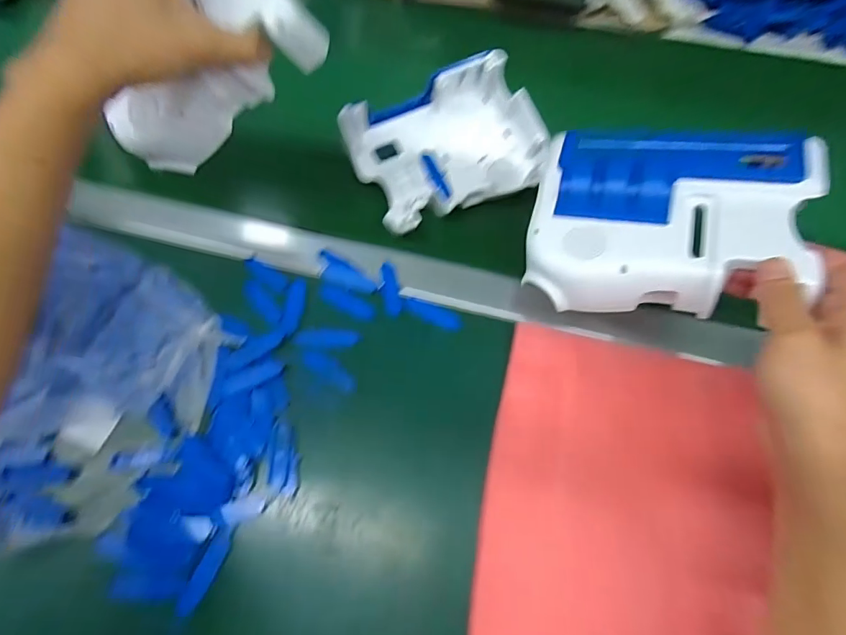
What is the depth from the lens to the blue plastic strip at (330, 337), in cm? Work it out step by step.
Opposite edges: (294, 338), (359, 338)
Actual size across the view ≈ 5.8 cm
Size in pixels = 359 - 294 = 65 px
Focal length ≈ 450 px
Depth = focal length * actual size / size in pixels = 450 * 5.8 / 65 = 40.2 cm
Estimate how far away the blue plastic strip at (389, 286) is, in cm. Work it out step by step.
Opposite edges: (385, 262), (395, 316)
Actual size across the view ≈ 5.2 cm
Size in pixels = sqrt((395 - 385)^2 + (316 - 262)^2) = 55 px
Depth = focal length * actual size / size in pixels = 450 * 5.2 / 55 = 42.5 cm
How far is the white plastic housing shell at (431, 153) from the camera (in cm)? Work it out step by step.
Opposite edges: (356, 177), (536, 108)
Actual size across the view ≈ 19.4 cm
Size in pixels = sqrt((536 - 356)^2 + (177 - 108)^2) = 193 px
Depth = focal length * actual size / size in pixels = 450 * 19.4 / 193 = 45.2 cm
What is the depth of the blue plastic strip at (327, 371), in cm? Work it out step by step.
Opposite edges: (301, 351), (354, 388)
Actual size across the view ≈ 5.7 cm
Size in pixels = sqrt((354 - 301)^2 + (388 - 351)^2) = 65 px
Depth = focal length * actual size / size in pixels = 450 * 5.7 / 65 = 39.5 cm
